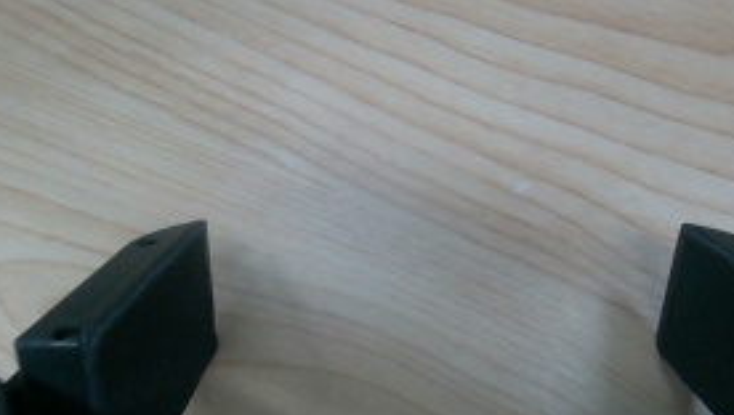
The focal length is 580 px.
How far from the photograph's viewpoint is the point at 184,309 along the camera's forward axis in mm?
81

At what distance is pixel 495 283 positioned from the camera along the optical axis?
110 millimetres

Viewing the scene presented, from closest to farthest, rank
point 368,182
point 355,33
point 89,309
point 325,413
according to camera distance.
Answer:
point 89,309 < point 325,413 < point 368,182 < point 355,33

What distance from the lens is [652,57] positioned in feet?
0.444

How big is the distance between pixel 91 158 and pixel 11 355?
0.044 m

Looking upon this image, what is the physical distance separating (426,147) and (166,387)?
0.073m

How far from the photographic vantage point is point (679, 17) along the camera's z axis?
14.1 cm

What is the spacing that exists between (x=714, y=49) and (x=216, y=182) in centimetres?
11.9

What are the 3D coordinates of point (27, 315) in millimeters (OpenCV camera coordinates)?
(-65, 21, 111)

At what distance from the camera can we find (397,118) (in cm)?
12.9

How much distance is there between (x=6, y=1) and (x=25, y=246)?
74mm

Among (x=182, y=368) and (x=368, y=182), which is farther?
(x=368, y=182)

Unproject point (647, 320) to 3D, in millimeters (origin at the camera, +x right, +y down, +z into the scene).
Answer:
(52, 21, 105)

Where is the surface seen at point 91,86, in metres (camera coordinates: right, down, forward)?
(-0.064, -0.028, 0.137)

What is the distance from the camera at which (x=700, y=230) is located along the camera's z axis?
0.271 ft

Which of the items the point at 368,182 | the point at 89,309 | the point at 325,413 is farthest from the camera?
the point at 368,182

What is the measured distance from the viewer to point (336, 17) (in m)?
0.145

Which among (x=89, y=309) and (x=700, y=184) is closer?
(x=89, y=309)

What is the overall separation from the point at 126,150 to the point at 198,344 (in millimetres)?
57

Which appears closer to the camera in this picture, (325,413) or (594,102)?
(325,413)

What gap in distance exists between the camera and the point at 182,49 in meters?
0.142

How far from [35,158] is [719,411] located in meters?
0.137

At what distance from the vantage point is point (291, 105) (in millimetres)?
132
